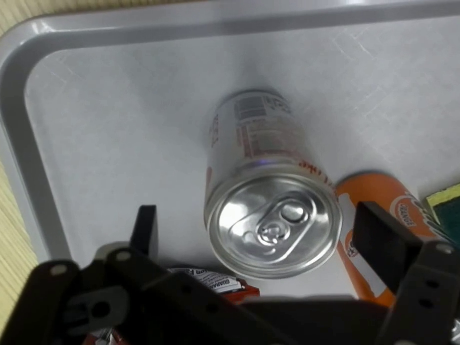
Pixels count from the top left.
<question>In the real world, how wide is the silver can at (271, 208)?</question>
<answer>Roughly 4.8 cm.</answer>
<question>Depth-wise, which is further back, the gray tray at (106, 81) or the silver can at (271, 208)?</question>
<answer>The gray tray.</answer>
<question>distance from camera to the orange soda can at (372, 186)?</question>
<answer>Roughly 22.9 cm.</answer>
